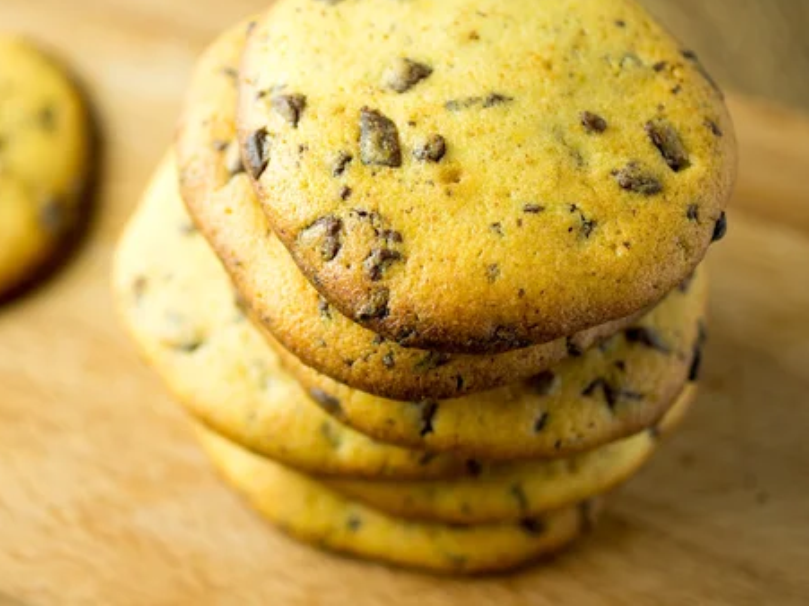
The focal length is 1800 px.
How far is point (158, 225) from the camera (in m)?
0.32
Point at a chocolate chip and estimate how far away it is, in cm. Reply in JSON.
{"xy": [478, 101], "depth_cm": 27.1}
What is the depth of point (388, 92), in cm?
27.1
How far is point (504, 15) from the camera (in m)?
0.28
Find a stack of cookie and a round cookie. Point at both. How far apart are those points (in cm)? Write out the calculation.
Stack of cookie: pixel (433, 250), depth ≈ 26.2 cm
Round cookie: pixel (481, 142), depth ≈ 26.8 cm
Difference in the image plane ≈ 1.8 cm
Depth difference = 26.8 - 26.2 = 0.6 cm
Straight-line distance = √(difference in the image plane² + depth difference²) = √(1.8² + 0.6²) = 1.9 cm
